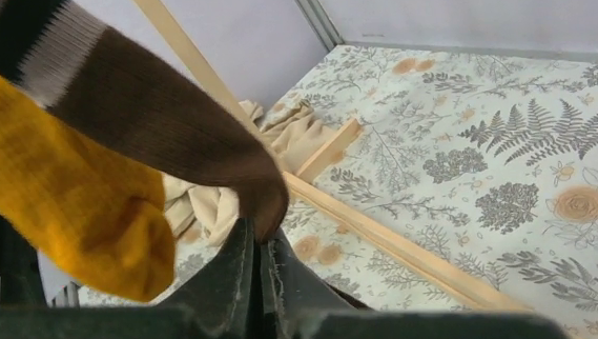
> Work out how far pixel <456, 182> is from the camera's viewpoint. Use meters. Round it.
It's about 0.51 meters away.
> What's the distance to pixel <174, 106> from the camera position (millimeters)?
I'd estimate 110 millimeters.
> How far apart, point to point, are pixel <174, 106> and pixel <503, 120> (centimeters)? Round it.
That's roughly 50 centimeters.
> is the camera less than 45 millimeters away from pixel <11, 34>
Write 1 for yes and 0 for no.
0
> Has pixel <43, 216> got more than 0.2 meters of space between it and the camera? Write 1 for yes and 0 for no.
0
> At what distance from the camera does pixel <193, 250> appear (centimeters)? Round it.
Estimated at 69 centimeters.
